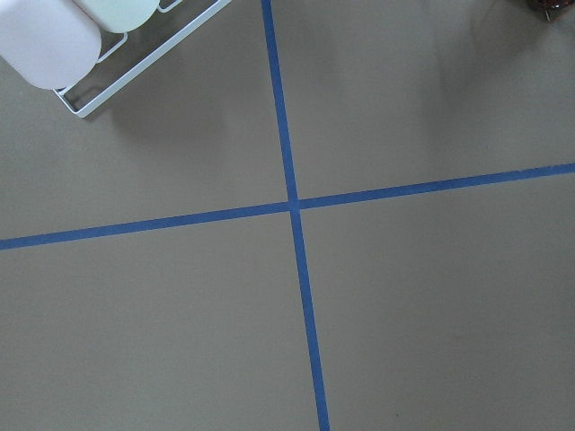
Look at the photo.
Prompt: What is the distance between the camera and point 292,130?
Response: around 42.9 centimetres

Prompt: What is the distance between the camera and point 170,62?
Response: around 43.4 centimetres

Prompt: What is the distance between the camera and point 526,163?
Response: around 42.6 centimetres

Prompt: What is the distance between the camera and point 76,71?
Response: around 34.1 centimetres

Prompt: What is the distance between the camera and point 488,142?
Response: around 42.7 centimetres

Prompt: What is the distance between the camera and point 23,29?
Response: around 30.0 centimetres

